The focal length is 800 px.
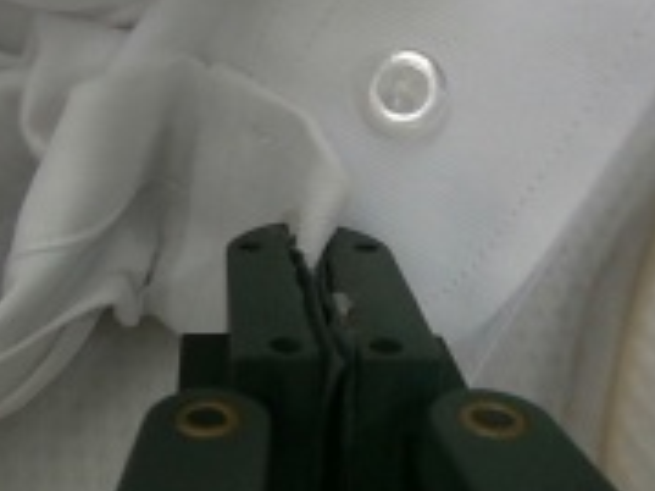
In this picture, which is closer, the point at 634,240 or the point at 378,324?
the point at 378,324

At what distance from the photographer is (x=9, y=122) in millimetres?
153

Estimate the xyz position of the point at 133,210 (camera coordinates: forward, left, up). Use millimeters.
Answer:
(138, 35, 6)

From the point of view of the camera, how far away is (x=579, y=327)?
0.458ft

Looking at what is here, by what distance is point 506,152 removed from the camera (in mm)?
131

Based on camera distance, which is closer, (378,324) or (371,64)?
(378,324)

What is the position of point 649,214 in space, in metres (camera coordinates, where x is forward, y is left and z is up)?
(0.152, -0.058, 0.006)

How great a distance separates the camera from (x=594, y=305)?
0.470 feet

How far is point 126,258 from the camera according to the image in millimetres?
139

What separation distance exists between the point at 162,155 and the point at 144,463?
0.084 m

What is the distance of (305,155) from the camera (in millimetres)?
123

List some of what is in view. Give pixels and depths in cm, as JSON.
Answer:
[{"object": "crumpled white shirt", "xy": [195, 144], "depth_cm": 13.5}]

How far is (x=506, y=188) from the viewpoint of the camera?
0.128m

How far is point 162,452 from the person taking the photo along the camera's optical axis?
64 mm

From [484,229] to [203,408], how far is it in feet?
0.224

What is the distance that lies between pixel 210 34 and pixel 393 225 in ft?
0.150

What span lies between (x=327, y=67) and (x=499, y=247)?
4.0 cm
